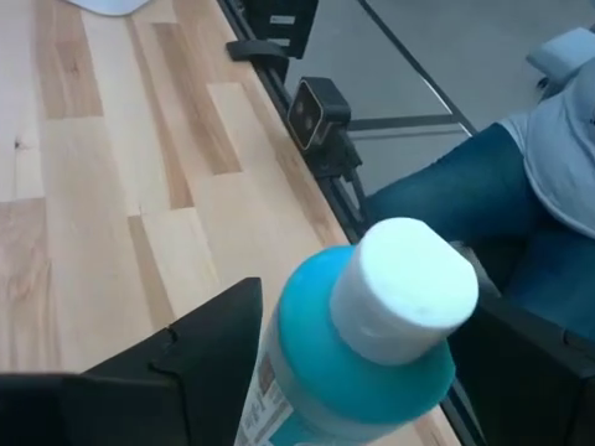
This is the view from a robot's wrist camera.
- what depth is the blue paint bottle at <346, 364> at
(Unit: inches) Format: JSON
- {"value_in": 3.6}
- what depth is the white cap at <407, 275> at
(Unit: inches) Format: JSON
- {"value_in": 3.2}
- what depth is the grey shirt at <569, 186> at
(Unit: inches) Format: JSON
- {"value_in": 25.4}
- what depth is the spot at pixel <13, 302> at
(Unit: inches) Format: JSON
- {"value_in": 8.7}
- what depth is the spot at pixel <376, 179> at
(Unit: inches) Format: JSON
- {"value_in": 64.2}
- what depth is the spot at pixel <164, 165> at
(Unit: inches) Format: JSON
- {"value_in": 11.9}
- I'd like to know which is nearer the camera: the spot at pixel <279, 279> or the spot at pixel <383, 226>. Format: JSON
- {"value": "spot at pixel <383, 226>"}
- camera to the spot at pixel <562, 408> distance pls
(Unit: inches) Format: JSON
- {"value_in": 2.4}
